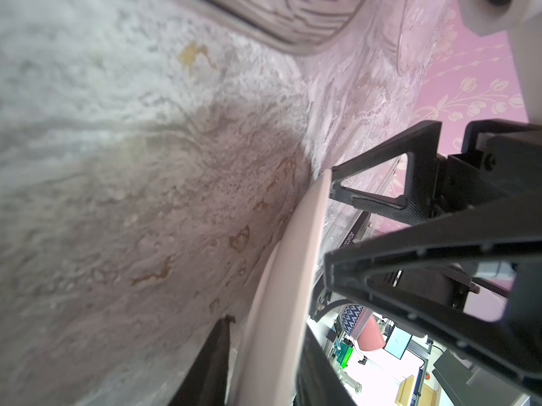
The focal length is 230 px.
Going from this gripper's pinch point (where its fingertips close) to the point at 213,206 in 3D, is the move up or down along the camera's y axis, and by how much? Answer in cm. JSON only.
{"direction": "up", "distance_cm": 4.8}

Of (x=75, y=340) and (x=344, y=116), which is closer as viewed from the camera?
(x=75, y=340)

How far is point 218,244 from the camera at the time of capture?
0.098m

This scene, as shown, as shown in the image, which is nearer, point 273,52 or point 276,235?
point 273,52

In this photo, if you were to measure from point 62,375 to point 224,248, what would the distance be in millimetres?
60

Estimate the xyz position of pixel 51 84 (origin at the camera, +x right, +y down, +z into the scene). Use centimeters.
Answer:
(-3.9, -2.0, 3.9)

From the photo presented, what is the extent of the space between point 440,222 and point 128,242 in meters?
0.095

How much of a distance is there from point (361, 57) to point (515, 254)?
0.425 feet

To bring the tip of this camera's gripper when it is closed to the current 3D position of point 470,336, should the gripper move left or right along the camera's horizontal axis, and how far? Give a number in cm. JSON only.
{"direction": "right", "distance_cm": 7.2}

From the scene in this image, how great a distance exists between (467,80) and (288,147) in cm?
49.2

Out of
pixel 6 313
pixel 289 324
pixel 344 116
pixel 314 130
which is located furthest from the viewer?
pixel 344 116

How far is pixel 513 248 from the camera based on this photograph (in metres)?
0.065

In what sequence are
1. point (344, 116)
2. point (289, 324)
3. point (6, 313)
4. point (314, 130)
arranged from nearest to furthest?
point (6, 313) < point (289, 324) < point (314, 130) < point (344, 116)

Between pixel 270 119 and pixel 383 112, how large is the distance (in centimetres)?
20.4

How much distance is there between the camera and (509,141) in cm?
10.5

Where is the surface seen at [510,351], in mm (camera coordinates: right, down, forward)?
(77, 45, 78)

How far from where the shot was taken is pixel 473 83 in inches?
16.41

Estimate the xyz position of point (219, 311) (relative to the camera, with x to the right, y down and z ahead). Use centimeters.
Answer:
(-2.8, 5.4, 12.1)

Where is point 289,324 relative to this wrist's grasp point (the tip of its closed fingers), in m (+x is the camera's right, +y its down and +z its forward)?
(0.010, -0.013, -0.020)

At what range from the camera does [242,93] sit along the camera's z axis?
7.6 cm

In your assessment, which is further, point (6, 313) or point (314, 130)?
point (314, 130)

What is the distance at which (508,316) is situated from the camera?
0.261 ft

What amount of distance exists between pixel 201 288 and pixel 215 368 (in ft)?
0.120

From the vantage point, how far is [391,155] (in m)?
0.148

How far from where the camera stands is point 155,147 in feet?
0.193

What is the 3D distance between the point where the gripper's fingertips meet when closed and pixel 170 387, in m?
0.058

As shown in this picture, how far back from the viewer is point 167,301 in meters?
0.085
